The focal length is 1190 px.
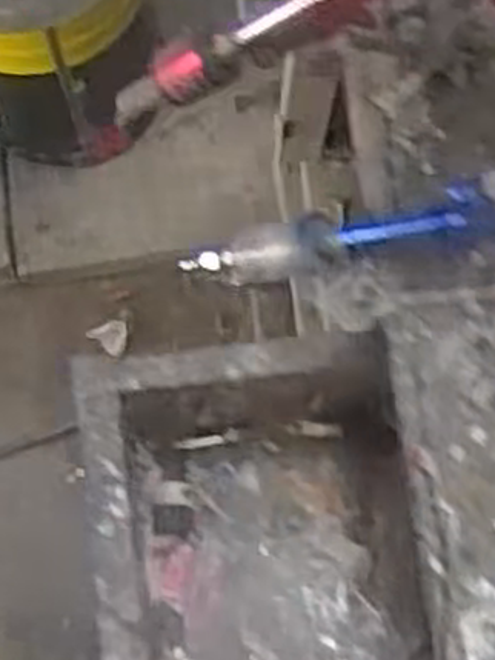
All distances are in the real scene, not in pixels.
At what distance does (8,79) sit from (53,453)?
480mm

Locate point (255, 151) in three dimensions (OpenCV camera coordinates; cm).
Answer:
(1.1, -23.7, 158.3)

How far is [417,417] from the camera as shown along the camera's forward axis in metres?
0.683

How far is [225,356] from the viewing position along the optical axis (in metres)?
0.750

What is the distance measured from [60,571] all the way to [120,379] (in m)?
0.802

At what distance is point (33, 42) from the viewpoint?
4.217 feet

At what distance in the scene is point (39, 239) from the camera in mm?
1565

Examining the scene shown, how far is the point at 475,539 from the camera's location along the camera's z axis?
25.44 inches

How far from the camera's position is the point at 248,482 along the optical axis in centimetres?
86.8

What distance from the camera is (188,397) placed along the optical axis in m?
0.781

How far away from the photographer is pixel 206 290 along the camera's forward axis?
1532 millimetres

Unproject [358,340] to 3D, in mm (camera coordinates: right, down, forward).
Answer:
(70, 7, 753)

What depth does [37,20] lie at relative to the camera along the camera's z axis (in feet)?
4.185

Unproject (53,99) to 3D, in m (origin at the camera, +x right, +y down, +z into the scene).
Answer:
(-0.226, -0.267, 1.374)

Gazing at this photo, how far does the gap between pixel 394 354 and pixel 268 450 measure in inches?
8.48

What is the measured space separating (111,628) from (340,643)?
13.6cm
